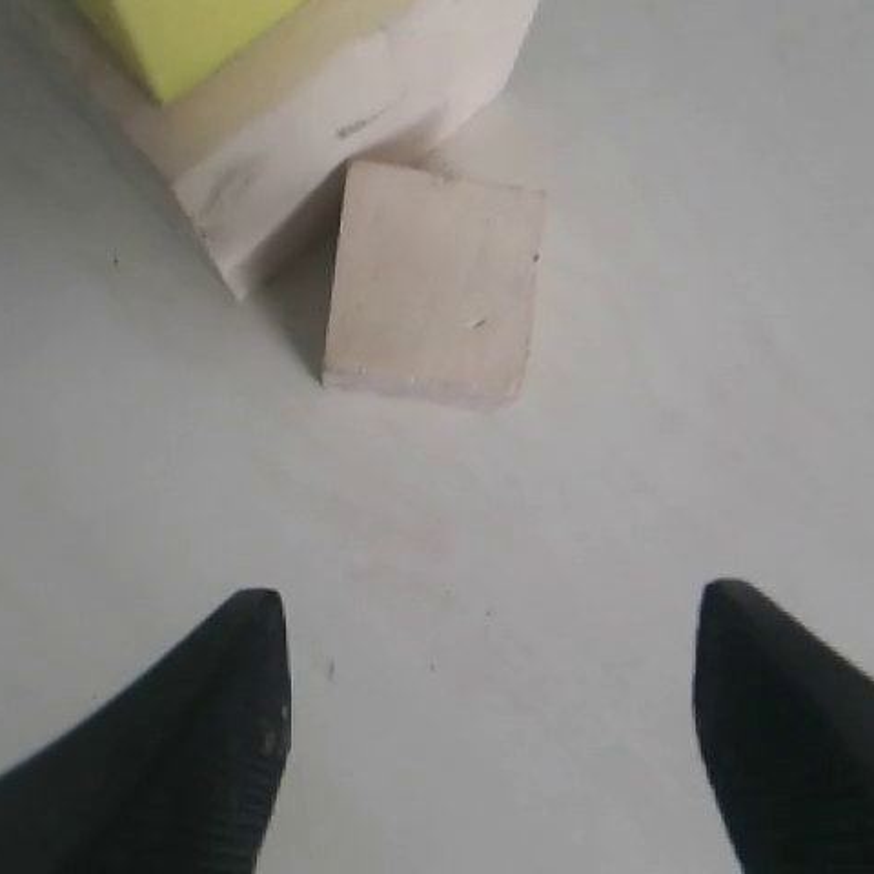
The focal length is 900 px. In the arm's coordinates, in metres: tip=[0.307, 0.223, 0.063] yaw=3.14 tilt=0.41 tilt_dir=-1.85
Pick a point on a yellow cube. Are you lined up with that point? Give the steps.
Yellow cube: at (170, 44)
Going straight down, the gripper lands at: (437, 564)
Offset right in the image ≈ -0.042 m
Offset up in the image ≈ 0.076 m
Image right, in the arm's axes = (cos(yaw), sin(yaw)) = (cos(3.14), sin(3.14)) = (-1.000, 0.002)
Image up, in the arm's axes = (-sin(yaw), cos(yaw)) = (-0.002, -1.000)
Move = offset right × image right + offset up × image up = -0.042 × (-1.000, 0.002) + 0.076 × (-0.002, -1.000) = (0.042, -0.076) m
New position = tip + move = (0.307, 0.223) + (0.042, -0.076) = (0.349, 0.147) m
Length of the move = √(0.042² + (-0.076)²) = 0.087 m
Lined up (within 0.02 m)? 0.087 ≥ 0.02, so no
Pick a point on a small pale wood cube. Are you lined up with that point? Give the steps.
Small pale wood cube: at (437, 250)
Going straight down, the gripper lands at: (437, 564)
Offset right in the image ≈ -0.004 m
Offset up in the image ≈ 0.064 m
Image right, in the arm's axes = (cos(yaw), sin(yaw)) = (cos(3.14), sin(3.14)) = (-1.000, 0.002)
Image up, in the arm's axes = (-sin(yaw), cos(yaw)) = (-0.002, -1.000)
Move = offset right × image right + offset up × image up = -0.004 × (-1.000, 0.002) + 0.064 × (-0.002, -1.000) = (0.004, -0.064) m
New position = tip + move = (0.307, 0.223) + (0.004, -0.064) = (0.311, 0.159) m
Length of the move = √(0.004² + (-0.064)²) = 0.064 m
Lined up (within 0.02 m)? 0.064 ≥ 0.02, so no
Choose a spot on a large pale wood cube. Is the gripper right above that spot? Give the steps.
Large pale wood cube: at (348, 81)
Going straight down, the gripper lands at: (437, 564)
Offset right in the image ≈ -0.021 m
Offset up in the image ≈ 0.083 m
Image right, in the arm's axes = (cos(yaw), sin(yaw)) = (cos(3.14), sin(3.14)) = (-1.000, 0.002)
Image up, in the arm's axes = (-sin(yaw), cos(yaw)) = (-0.002, -1.000)
Move = offset right × image right + offset up × image up = -0.021 × (-1.000, 0.002) + 0.083 × (-0.002, -1.000) = (0.021, -0.083) m
New position = tip + move = (0.307, 0.223) + (0.021, -0.083) = (0.328, 0.140) m
Length of the move = √(0.021² + (-0.083)²) = 0.086 m
Lined up (within 0.02 m)? 0.086 ≥ 0.02, so no
